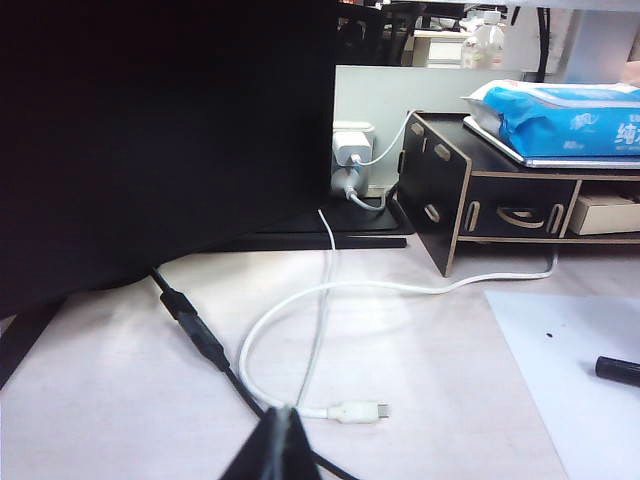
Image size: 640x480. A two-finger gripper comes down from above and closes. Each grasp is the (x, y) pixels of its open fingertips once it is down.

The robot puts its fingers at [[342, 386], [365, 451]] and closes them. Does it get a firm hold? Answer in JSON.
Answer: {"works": true}

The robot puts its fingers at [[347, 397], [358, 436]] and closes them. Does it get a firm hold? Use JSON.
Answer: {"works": true}

